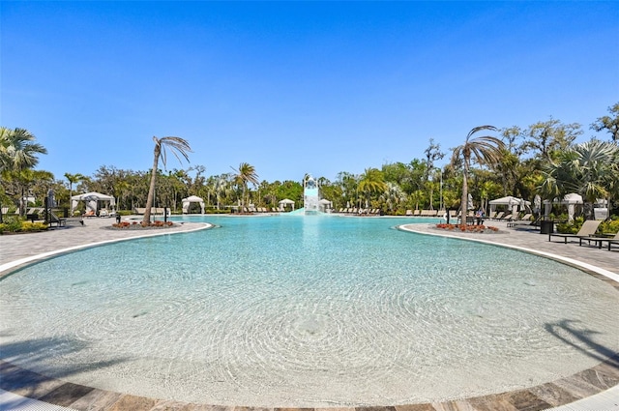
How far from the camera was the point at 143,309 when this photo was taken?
198 inches

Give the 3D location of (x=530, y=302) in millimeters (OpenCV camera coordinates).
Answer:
(3878, 1697, 5484)

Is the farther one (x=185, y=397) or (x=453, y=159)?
(x=453, y=159)

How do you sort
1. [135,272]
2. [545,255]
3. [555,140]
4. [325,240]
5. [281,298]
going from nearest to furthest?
[281,298] < [135,272] < [545,255] < [325,240] < [555,140]

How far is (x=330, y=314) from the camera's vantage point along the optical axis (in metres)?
4.88

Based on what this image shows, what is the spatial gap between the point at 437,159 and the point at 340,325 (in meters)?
54.2

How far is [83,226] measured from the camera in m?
20.4

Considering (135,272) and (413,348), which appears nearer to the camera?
(413,348)

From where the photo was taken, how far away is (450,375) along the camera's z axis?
3066 mm

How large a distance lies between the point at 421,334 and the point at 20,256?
11.0 metres

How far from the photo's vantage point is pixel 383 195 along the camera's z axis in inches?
1745

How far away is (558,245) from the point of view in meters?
12.4

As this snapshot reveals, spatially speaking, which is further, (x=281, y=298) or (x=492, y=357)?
(x=281, y=298)

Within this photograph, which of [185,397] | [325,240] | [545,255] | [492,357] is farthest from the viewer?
[325,240]

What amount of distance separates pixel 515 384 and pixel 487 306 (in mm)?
2657

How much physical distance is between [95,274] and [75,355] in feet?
16.0

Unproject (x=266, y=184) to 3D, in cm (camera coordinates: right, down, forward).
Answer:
(-972, -481, 7062)

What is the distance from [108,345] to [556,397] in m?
4.55

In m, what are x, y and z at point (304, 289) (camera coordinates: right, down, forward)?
(-0.11, 1.68, 6.24)

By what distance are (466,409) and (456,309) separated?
2917mm

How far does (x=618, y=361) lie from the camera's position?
326 centimetres

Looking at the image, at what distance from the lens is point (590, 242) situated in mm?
13055

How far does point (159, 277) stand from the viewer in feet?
23.9
